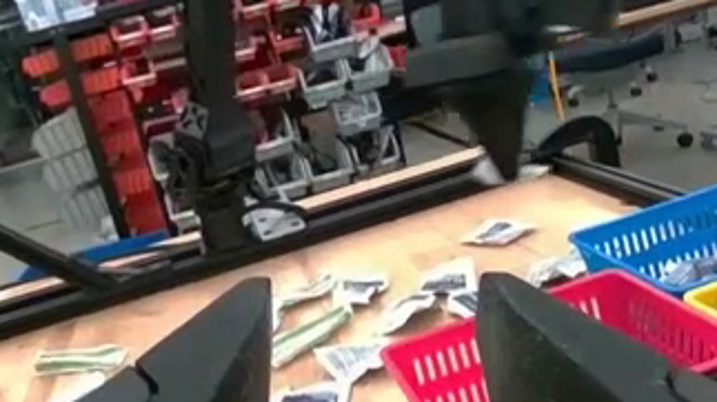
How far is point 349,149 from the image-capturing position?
2.425 meters

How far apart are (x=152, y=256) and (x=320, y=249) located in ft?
0.676

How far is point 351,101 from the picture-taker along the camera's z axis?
2.358 metres

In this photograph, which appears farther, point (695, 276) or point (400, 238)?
point (400, 238)

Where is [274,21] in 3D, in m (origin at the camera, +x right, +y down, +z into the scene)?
(-0.277, -0.582, 2.295)

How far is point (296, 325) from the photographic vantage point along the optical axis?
59.2cm

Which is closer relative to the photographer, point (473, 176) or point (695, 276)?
point (695, 276)

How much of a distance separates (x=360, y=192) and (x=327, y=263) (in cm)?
17.4

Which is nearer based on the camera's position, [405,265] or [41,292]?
[405,265]

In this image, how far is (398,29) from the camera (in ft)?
8.094

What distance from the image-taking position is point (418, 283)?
616 mm

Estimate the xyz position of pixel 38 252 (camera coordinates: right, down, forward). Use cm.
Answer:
(-32.4, 5.2, 70.3)

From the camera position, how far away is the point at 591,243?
498mm

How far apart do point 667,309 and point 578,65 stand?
3001mm

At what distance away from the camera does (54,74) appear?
2621 mm

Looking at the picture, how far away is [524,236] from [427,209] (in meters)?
0.156

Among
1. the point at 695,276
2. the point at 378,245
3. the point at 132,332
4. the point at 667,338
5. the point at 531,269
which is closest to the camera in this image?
the point at 667,338

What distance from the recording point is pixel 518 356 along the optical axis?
9.2 centimetres

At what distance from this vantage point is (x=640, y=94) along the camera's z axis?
4194 mm

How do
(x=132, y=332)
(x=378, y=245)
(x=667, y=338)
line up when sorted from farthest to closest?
(x=378, y=245) > (x=132, y=332) > (x=667, y=338)

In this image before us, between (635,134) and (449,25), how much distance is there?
11.536 ft

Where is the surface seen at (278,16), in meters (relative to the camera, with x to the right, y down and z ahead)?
(-0.262, -0.596, 2.294)

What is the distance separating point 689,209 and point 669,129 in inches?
131.92
